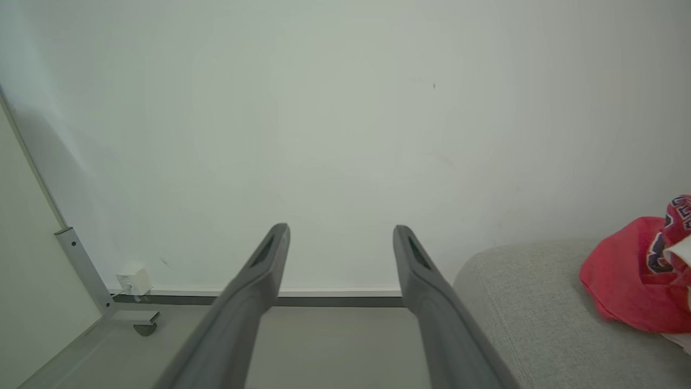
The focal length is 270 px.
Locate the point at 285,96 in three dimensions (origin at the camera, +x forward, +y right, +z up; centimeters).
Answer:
(60.6, -13.3, 27.7)

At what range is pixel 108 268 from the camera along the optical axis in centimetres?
95.1

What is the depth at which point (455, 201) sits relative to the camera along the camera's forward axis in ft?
2.09

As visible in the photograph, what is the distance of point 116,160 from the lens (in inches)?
29.82

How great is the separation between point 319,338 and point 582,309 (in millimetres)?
619

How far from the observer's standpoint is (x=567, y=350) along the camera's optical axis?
0.793 feet

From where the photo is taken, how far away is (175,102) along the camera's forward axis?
0.66 metres

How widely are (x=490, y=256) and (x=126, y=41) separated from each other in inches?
36.62

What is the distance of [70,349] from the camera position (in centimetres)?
71.5

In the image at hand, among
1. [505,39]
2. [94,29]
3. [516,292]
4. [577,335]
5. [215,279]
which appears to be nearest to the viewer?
[577,335]

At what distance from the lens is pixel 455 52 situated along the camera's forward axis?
513 millimetres

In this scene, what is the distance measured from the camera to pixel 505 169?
58.7 cm

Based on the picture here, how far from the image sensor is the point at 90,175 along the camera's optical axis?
0.80 m

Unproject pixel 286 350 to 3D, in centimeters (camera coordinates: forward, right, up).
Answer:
(71.6, -15.5, -36.8)

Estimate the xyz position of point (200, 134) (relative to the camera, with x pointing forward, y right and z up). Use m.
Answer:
(0.680, -0.373, 0.213)

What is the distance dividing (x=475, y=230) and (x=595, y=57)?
419 mm

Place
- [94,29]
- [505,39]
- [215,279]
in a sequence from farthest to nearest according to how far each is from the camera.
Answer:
[215,279] > [94,29] > [505,39]

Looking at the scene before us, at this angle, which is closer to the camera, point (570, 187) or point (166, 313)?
point (570, 187)

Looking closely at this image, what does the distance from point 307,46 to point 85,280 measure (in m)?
0.92

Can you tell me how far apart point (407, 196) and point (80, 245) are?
0.95 meters

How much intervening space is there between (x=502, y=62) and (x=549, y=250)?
379 mm

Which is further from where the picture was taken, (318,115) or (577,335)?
(318,115)
